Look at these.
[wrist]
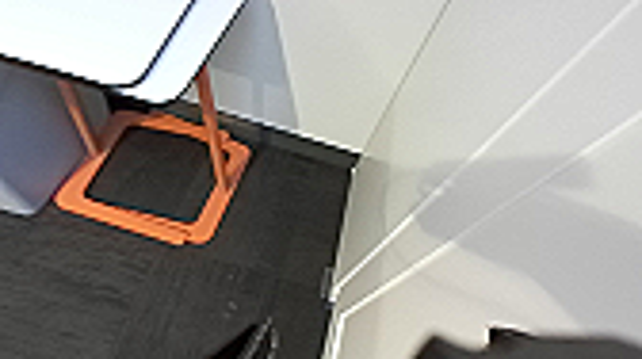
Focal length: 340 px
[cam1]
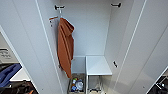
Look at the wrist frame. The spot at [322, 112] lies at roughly 122.0 centimetres from the camera.
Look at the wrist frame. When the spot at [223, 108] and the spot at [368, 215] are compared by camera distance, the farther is the spot at [223, 108].
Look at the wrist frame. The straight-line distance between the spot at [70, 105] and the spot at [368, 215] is 90.8 centimetres.
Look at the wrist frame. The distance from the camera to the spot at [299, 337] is 101.0 centimetres.
